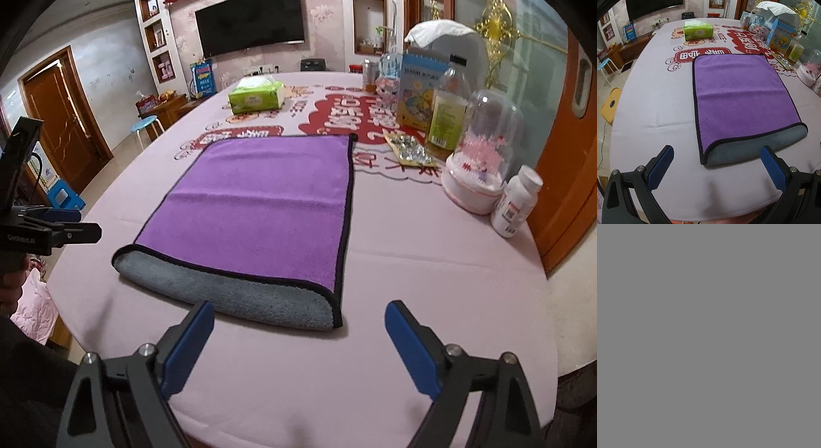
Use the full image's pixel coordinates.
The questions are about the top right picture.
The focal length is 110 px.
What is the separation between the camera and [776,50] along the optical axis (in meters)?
0.421

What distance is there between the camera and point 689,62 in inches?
12.79

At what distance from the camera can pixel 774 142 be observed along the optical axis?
0.638 feet

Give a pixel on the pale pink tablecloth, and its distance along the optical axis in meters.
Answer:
(652, 107), 0.246 meters

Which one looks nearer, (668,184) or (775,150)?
(668,184)

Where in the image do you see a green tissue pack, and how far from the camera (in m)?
[698,31], 0.376 m

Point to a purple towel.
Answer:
(739, 96)

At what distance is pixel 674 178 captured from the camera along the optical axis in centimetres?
17.3

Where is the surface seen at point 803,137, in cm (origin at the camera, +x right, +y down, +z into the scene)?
(27.2, 7.2, 20.8)

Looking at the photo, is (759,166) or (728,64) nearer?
(759,166)

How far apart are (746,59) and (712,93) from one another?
0.203 m

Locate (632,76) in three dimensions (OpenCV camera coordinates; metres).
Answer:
(-0.290, -0.136, 0.307)

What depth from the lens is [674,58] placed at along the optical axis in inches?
13.37

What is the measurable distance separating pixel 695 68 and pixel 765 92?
0.714 ft

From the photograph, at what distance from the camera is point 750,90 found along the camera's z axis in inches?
10.47

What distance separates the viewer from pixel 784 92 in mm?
273

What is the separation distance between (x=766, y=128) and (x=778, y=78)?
8.11 inches

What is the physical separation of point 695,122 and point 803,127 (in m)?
0.293

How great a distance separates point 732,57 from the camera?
33.7 centimetres
